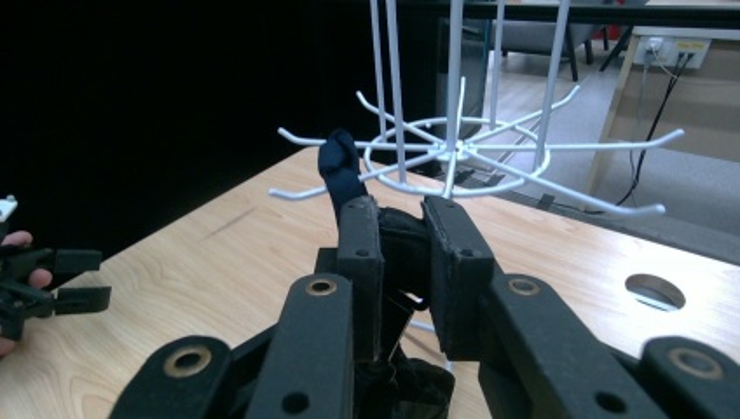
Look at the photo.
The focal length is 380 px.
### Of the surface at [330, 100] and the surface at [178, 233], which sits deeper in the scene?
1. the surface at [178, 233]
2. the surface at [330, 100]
2.

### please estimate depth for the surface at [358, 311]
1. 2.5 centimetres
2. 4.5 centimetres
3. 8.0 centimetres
3.

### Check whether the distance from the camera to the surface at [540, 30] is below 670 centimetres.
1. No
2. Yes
2.

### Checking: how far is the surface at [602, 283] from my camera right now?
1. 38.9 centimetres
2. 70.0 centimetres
1.

